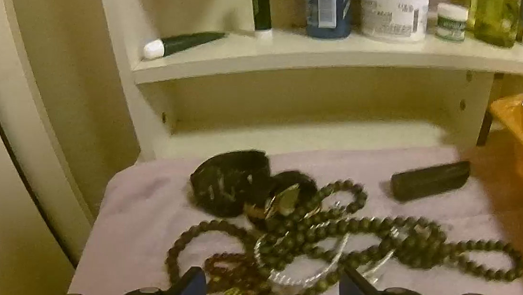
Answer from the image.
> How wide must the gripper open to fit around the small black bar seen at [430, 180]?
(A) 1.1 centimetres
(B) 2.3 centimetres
B
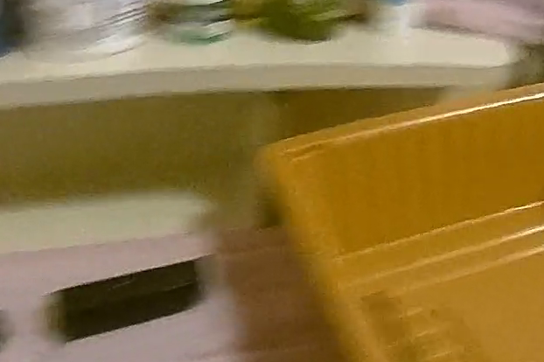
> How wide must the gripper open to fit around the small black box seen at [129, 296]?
2.4 centimetres
